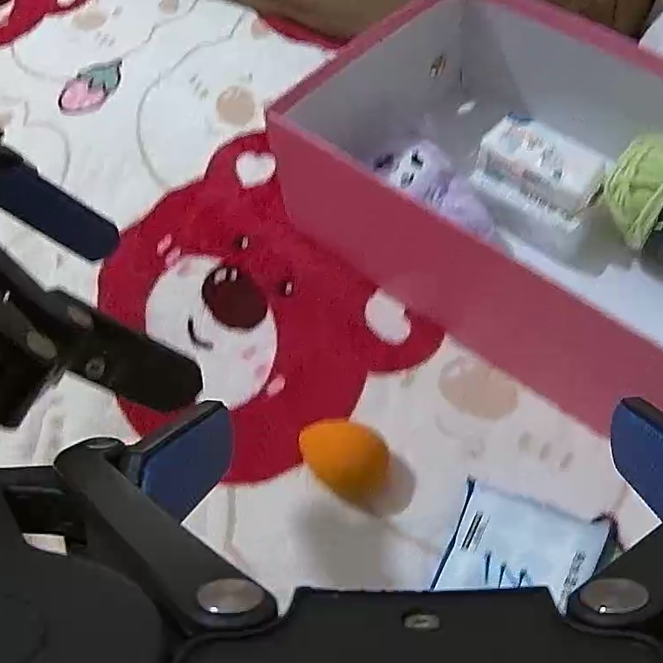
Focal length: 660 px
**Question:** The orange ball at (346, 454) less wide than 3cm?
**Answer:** No.

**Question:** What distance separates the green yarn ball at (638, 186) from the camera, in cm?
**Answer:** 38.7cm.

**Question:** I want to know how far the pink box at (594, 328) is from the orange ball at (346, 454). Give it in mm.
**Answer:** 138mm.

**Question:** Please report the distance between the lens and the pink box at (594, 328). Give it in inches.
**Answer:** 11.4in.

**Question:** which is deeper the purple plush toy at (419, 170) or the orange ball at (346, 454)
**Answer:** The purple plush toy.

